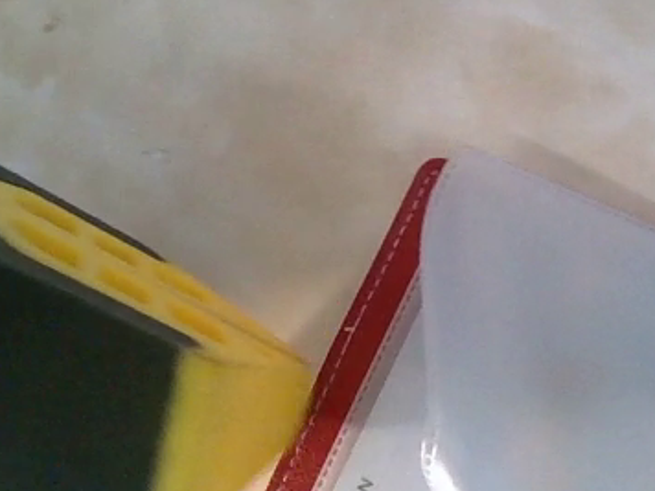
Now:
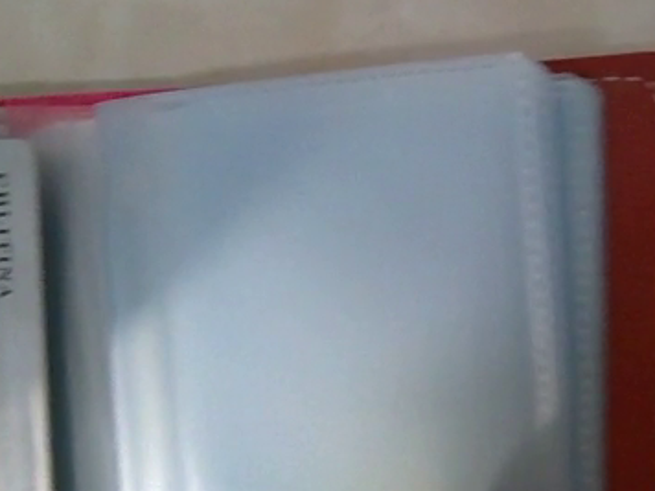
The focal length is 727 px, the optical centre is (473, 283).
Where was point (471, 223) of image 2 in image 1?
out of view
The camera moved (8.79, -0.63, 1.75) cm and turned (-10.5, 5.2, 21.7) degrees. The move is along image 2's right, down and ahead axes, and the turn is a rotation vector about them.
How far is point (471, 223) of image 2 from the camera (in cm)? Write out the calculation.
Same point in image 1: out of view, so can't triangulate
Depth by eye ≈ 8.9 cm
